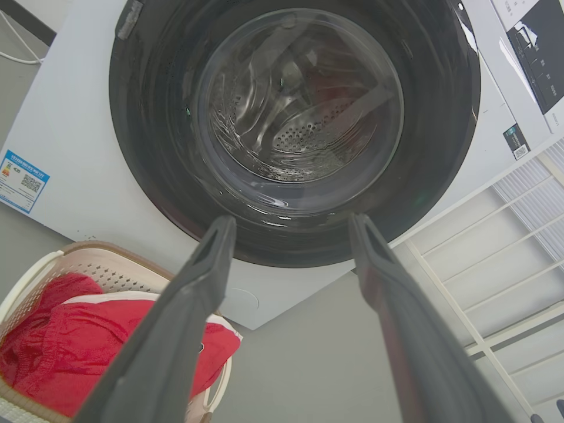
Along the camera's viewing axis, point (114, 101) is 15.0 inches out.
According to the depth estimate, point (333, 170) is 20.0 inches from the camera.
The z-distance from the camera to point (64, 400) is 14.3 inches.
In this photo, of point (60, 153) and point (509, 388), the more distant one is point (509, 388).
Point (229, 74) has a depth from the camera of 16.1 inches.
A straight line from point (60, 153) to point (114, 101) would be 6.2 inches long.
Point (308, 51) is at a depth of 15.4 inches.
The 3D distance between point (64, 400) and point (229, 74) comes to 18.6 inches.
